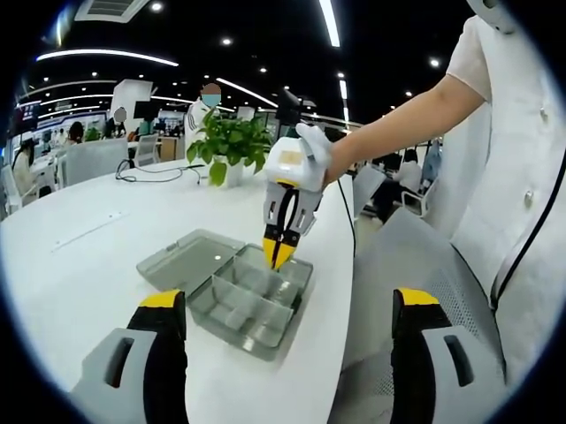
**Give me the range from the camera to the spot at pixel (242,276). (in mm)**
288 mm

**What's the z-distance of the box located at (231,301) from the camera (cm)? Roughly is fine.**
22 cm

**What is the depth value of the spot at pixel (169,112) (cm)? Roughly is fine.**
395 cm

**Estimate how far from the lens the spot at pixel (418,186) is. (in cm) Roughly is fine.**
210 cm

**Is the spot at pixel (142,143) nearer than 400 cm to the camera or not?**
yes

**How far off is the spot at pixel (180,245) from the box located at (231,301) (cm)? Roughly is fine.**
14 cm

